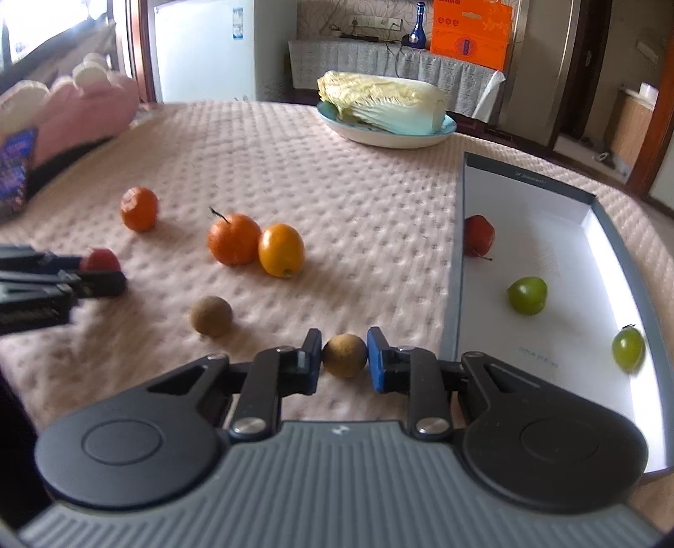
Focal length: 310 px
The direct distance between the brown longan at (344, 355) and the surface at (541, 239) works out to 244 mm.
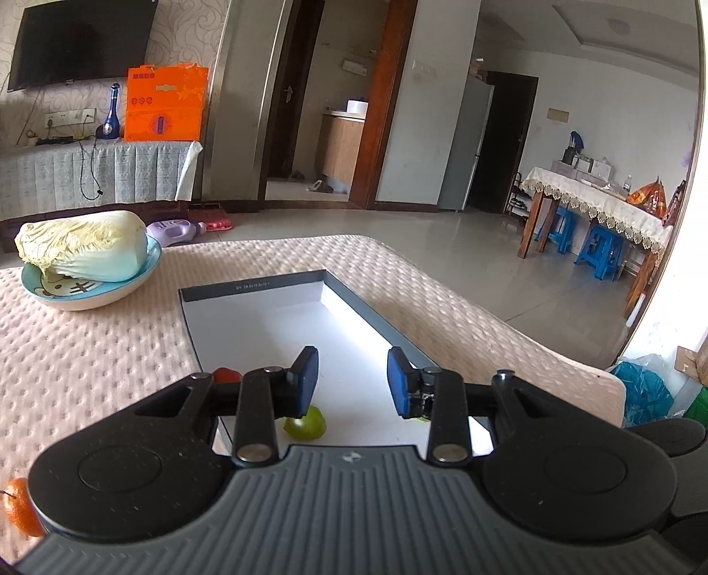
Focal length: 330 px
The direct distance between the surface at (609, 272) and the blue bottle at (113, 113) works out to 4350 mm.
